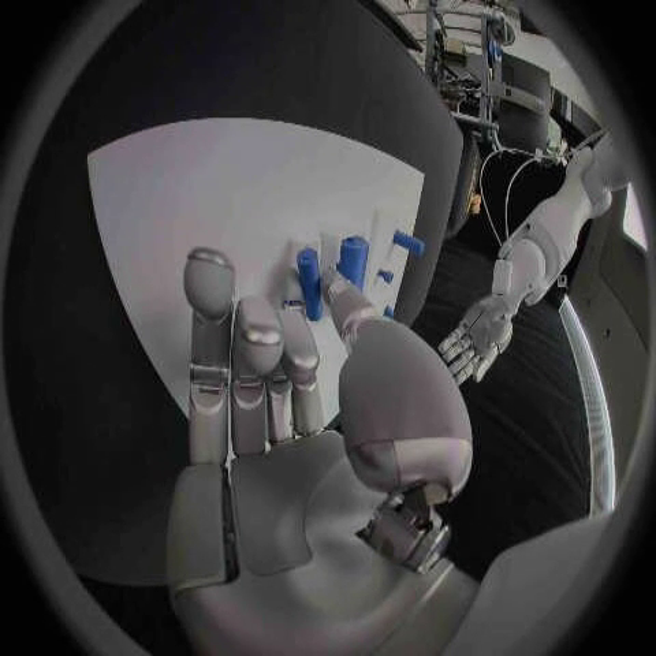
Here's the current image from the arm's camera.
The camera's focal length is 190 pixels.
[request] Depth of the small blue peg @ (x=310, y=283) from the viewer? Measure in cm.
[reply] Approx. 14.2 cm.
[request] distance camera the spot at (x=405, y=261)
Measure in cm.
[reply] Approx. 34.4 cm.
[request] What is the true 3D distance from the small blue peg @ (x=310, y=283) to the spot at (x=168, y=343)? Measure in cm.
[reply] Approx. 10.9 cm.
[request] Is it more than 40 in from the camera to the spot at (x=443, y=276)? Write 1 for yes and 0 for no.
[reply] 1
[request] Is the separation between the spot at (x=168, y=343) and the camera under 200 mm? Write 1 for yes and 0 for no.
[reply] 1
